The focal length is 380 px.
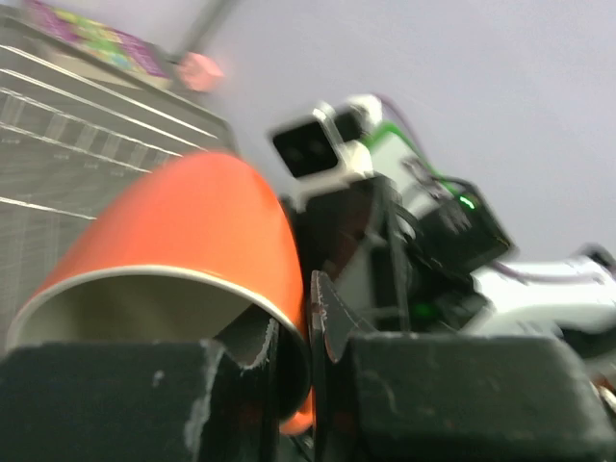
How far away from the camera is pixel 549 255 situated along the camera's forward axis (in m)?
0.666

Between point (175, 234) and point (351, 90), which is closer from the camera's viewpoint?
point (175, 234)

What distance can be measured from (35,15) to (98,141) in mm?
224

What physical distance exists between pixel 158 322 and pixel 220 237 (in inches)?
2.72

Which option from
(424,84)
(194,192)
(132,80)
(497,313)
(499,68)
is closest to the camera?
(194,192)

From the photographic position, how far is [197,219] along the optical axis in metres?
0.102

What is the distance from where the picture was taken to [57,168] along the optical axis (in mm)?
469

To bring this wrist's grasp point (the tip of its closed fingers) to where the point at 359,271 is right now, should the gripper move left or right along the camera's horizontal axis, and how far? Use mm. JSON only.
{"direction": "right", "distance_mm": 29}

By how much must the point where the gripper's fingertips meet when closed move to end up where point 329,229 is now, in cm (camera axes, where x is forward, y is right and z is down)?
(7.8, 1.6, -2.0)

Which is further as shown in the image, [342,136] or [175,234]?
[342,136]

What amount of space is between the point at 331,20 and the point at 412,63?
0.615 ft

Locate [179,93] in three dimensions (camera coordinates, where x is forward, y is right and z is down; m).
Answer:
(0.779, -0.268, -0.288)

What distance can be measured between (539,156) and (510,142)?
0.052 m

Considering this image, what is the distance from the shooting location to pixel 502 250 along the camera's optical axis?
272 mm

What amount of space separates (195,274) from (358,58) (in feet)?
2.461

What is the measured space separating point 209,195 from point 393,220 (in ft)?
0.418

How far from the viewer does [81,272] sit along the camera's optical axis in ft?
0.283

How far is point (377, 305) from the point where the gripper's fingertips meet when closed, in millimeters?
75

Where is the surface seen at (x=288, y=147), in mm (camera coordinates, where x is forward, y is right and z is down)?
(258, -14, -58)

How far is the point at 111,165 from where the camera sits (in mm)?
536

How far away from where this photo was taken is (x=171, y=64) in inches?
32.69

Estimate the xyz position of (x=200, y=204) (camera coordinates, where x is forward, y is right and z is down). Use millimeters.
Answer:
(109, -31, -8)

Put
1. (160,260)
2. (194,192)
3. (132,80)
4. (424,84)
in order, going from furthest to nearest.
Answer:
1. (424,84)
2. (132,80)
3. (194,192)
4. (160,260)

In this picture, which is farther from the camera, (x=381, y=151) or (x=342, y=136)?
(x=381, y=151)

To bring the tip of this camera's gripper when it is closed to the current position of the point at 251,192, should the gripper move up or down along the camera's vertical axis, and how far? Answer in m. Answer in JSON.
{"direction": "up", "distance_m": 0.033}

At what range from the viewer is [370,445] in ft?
0.111

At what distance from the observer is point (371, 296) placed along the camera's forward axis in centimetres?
20.7
